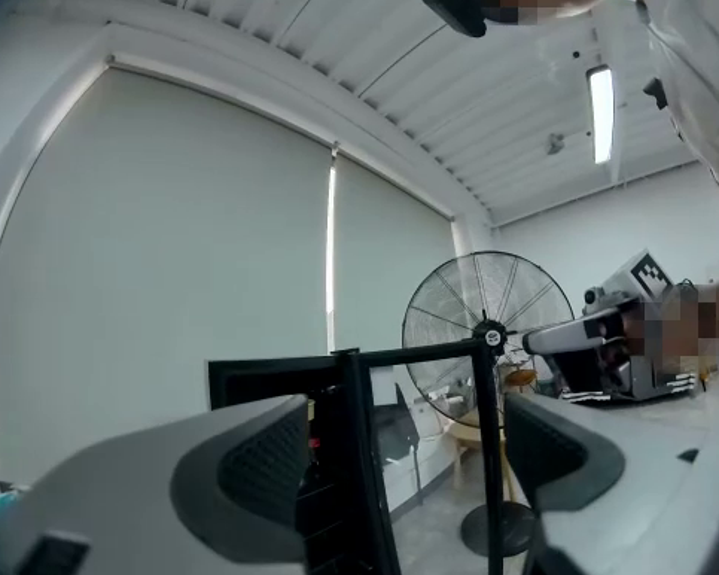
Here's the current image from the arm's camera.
Of pixel x=448, y=99 and pixel x=550, y=195, the one in front from the camera's view is pixel x=448, y=99.
Pixel x=358, y=115 has a depth from the camera of 1.54 m.
The camera depth at pixel x=346, y=164 is 1.70 m.
The estimated distance from pixel x=346, y=164 to pixel x=350, y=318 is 1.21 m.
The range from the camera to pixel x=279, y=335 is 1.15 m.
From where the picture was taken, pixel x=249, y=251 is about 1.15 m away.
The depth of pixel x=350, y=318 is 1.42 m.
